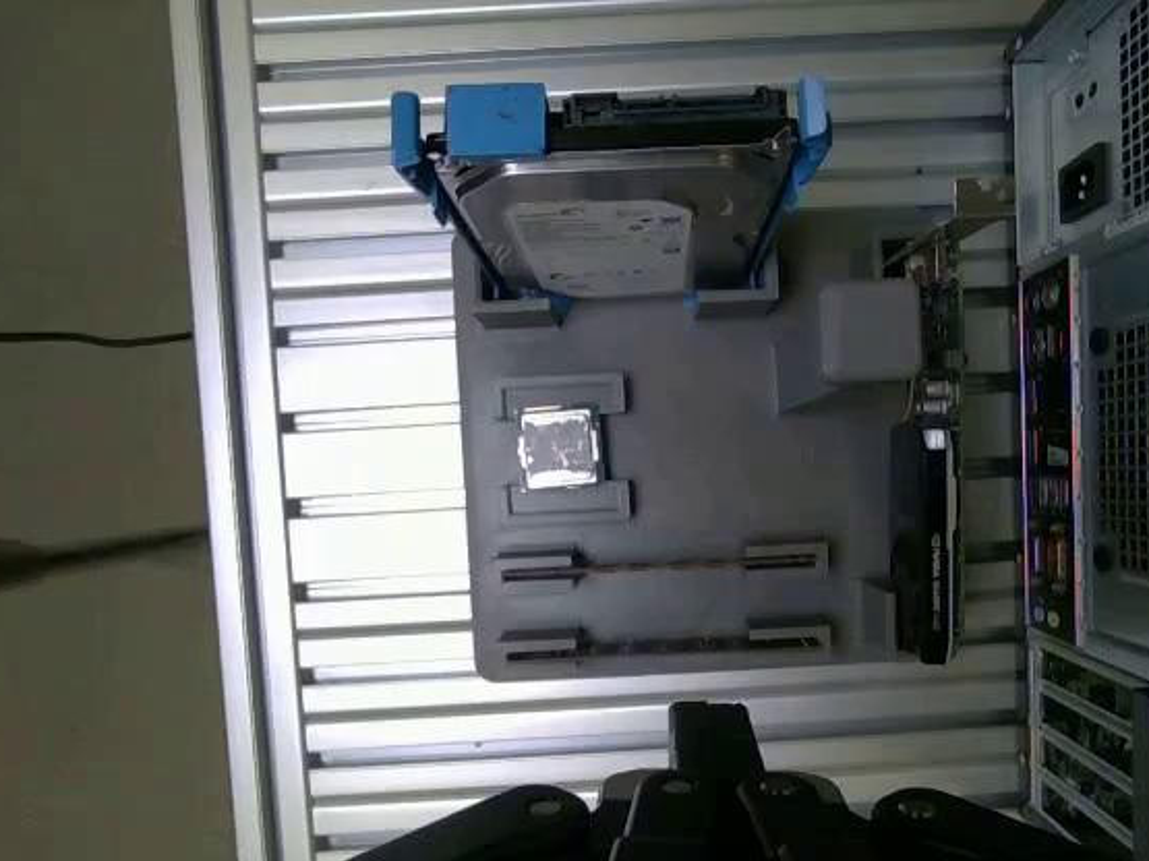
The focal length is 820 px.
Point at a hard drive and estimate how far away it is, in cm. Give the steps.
Pixel: (611, 195)
Edge pixels: (425, 193), (800, 187)
Span in pixels = sqrt((800 - 425)**2 + (193 - 187)**2) = 375 px
Physical span ~ 11.1 cm
Depth = focal length * physical span / span in pixels = 820 * 11.1 / 375 = 24.3 cm
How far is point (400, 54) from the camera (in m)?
0.37
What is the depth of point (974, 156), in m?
0.37
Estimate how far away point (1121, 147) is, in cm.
30.8
